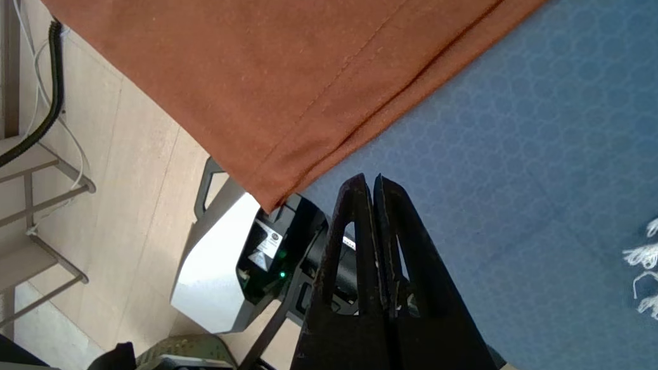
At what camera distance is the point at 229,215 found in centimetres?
73.7

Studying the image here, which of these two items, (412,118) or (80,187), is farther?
(80,187)

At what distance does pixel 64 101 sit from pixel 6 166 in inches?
11.11

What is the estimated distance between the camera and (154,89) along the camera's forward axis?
23.2cm

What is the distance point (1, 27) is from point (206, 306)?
1150 millimetres

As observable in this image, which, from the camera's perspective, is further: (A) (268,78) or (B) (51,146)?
(B) (51,146)

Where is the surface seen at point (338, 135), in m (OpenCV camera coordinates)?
(0.004, -0.022, 0.186)

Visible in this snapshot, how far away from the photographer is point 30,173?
136.8 centimetres

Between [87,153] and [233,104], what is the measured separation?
4.438 ft

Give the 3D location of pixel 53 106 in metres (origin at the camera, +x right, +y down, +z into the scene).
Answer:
(-0.894, -0.254, 1.330)

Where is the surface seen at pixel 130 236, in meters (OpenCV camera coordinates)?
(-0.677, 0.177, 1.388)

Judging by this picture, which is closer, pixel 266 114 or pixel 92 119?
pixel 266 114

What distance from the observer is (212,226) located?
2.519ft

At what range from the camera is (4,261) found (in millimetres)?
1575

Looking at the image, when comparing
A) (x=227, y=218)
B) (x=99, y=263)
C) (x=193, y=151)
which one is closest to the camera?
(x=227, y=218)

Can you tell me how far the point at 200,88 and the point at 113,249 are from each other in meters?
1.45

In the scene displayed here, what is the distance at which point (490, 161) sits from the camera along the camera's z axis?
0.17 metres

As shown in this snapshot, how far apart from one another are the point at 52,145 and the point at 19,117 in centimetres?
20.1

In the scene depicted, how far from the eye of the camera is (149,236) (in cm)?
134.4

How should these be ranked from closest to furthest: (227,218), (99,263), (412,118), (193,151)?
(412,118) → (227,218) → (193,151) → (99,263)

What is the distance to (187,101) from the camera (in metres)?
0.23

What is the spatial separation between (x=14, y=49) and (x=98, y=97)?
1.303 feet

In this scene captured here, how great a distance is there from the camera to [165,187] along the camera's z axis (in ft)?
4.04
